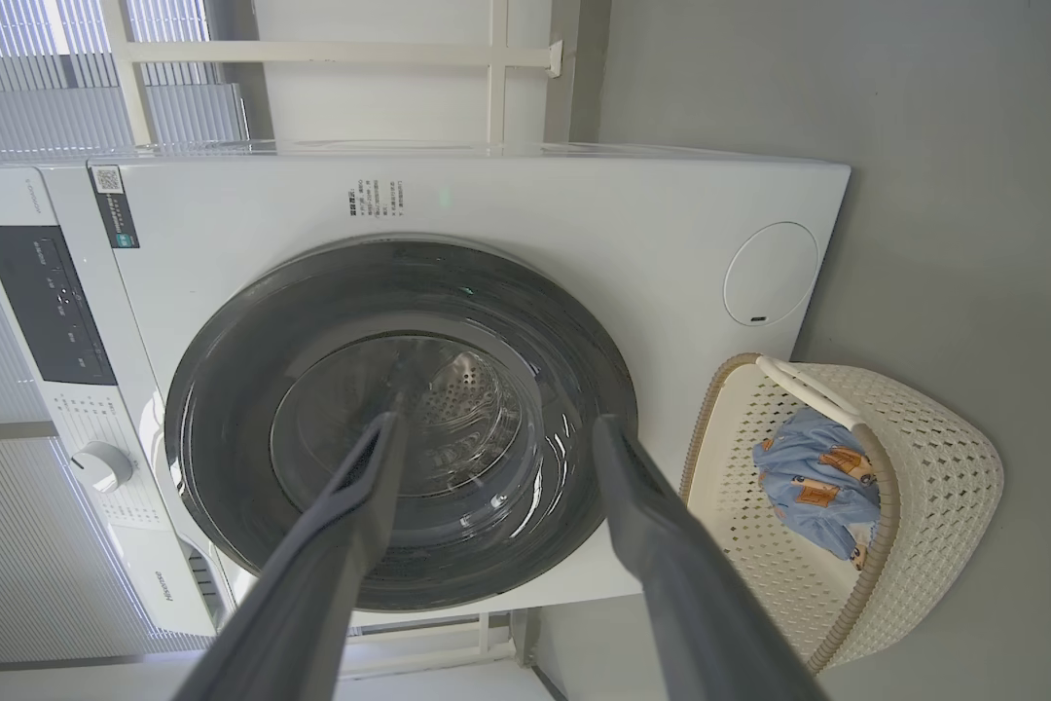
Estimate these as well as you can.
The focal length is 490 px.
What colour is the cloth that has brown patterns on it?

Light blue

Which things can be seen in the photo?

A front-loading washing machine, a laundry basket with a piece of cloth in it, a metal frame and two gripper fingers are in view.

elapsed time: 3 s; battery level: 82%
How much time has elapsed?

The elapsed time is 3 s.

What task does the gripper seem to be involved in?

It seems to be doing laundry with a washing machine.

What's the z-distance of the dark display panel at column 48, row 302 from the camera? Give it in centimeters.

40.5

